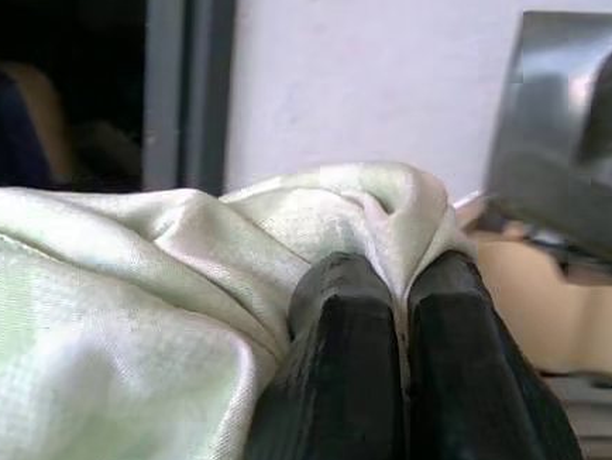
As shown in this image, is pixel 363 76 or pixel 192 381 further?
pixel 363 76

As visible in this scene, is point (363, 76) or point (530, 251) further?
point (363, 76)

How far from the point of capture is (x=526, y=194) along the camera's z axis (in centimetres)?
44.7

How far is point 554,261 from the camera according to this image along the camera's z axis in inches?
16.85

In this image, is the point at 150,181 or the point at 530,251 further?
the point at 150,181

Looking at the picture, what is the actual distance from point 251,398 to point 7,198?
0.210 feet

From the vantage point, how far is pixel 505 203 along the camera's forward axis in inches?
18.11

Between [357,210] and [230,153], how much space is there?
64.1 cm

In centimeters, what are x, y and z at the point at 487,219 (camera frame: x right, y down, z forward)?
(15.3, -0.9, 47.7)

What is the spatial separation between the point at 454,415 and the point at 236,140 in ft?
2.22

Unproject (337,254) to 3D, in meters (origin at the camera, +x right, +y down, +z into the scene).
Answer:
(0.005, 0.004, 0.089)

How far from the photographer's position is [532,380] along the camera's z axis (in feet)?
0.21

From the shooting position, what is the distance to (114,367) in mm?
72

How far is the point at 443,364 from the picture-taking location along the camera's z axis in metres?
0.06

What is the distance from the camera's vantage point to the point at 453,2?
563 millimetres

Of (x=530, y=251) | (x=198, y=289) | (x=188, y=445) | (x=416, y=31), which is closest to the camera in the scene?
(x=188, y=445)

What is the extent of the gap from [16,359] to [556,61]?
450mm

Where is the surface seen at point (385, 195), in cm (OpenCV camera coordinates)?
(1.4, -0.6, 9.7)

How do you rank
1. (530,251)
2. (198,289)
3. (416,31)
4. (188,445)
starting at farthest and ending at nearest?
(416,31) > (530,251) > (198,289) > (188,445)

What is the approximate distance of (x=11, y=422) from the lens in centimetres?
7.1

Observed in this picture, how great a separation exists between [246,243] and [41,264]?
1.31 inches

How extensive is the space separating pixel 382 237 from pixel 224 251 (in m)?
0.03

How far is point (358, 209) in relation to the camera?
9.5 centimetres
